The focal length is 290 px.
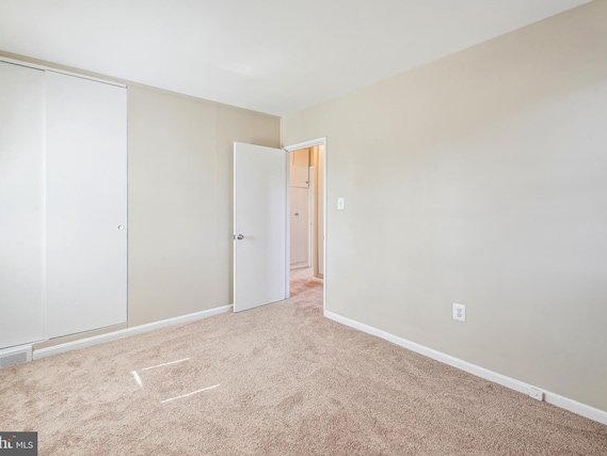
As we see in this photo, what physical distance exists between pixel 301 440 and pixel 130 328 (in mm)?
2161

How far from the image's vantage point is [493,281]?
2.09 meters

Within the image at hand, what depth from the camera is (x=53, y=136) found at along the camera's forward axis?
2.47m

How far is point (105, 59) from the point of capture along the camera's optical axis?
2394mm

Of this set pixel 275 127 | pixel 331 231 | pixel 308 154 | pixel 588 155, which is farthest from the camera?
pixel 308 154

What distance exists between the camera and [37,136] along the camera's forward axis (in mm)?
2419

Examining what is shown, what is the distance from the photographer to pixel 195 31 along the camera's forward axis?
200cm

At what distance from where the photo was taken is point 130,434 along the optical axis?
1.61m

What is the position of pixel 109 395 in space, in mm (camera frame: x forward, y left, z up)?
(1951, 1294, -1117)

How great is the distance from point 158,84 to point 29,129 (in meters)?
1.12

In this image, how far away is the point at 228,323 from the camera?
320 centimetres

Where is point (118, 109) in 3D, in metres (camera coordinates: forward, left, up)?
(2.77, 1.75, 1.12)

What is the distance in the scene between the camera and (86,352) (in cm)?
255

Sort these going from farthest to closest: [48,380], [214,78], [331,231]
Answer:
[331,231]
[214,78]
[48,380]

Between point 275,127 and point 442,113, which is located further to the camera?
point 275,127

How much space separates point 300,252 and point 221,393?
428 cm

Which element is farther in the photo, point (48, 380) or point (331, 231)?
point (331, 231)

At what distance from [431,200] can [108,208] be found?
9.55 ft

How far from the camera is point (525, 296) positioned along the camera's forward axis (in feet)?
6.38

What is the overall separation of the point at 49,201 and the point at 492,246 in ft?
11.6

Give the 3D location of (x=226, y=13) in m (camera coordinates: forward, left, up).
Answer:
(1.81, 0.48, 1.33)

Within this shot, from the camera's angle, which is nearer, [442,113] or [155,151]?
[442,113]

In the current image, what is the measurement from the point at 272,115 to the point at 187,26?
1.99 metres
